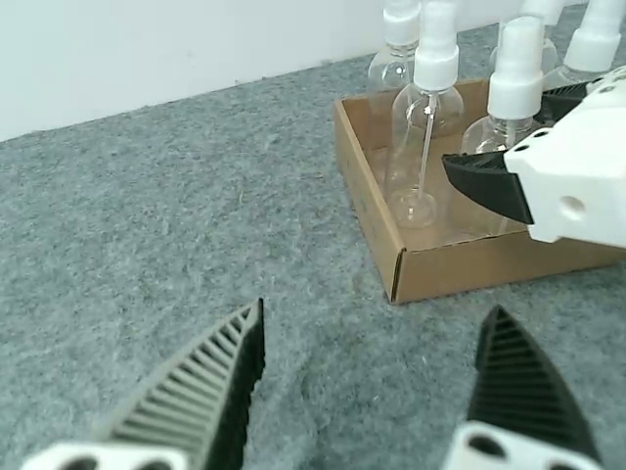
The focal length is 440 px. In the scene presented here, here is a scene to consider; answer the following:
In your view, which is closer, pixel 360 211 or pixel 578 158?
pixel 578 158

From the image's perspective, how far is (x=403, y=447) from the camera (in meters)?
0.226

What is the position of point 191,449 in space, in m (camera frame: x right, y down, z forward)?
(-0.021, 0.037, 0.077)

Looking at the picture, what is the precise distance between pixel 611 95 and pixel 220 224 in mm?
264

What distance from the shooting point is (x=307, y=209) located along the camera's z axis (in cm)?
35.4

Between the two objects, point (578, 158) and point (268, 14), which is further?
point (268, 14)

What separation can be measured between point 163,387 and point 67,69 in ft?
1.587

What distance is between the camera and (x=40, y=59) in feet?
1.475

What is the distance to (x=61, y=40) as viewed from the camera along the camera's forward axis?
444mm

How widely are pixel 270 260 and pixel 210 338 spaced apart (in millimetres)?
210

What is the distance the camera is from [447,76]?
249mm

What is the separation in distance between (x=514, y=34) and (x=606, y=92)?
5.0 cm

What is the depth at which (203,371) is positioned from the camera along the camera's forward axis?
9.5 cm

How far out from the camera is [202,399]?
0.088m

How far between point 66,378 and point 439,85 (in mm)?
283

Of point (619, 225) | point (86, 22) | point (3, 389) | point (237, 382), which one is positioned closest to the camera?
point (237, 382)

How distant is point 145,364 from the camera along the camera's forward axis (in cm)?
27.1

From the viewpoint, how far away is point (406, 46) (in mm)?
289

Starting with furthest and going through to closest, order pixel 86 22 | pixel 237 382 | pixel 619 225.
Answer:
pixel 86 22, pixel 619 225, pixel 237 382

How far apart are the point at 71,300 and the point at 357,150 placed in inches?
8.94

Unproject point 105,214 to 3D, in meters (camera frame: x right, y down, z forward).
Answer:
(-0.175, -0.020, 0.374)

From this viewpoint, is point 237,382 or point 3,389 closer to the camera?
point 237,382

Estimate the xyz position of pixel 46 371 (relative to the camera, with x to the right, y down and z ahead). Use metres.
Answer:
(-0.165, 0.083, 0.276)
